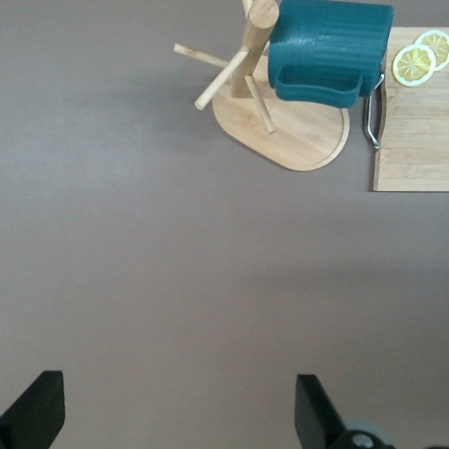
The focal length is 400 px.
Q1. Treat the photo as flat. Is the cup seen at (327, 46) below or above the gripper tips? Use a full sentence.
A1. In the photo, the cup seen at (327, 46) is above the gripper tips.

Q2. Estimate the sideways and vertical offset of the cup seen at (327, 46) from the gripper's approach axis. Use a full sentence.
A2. Aligning the claw with the cup seen at (327, 46) in the end effector's frame takes 114 millimeters right and 218 millimeters up.

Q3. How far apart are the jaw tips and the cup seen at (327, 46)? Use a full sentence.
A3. The distance separating the cup seen at (327, 46) from the fingertips is 310 millimeters.

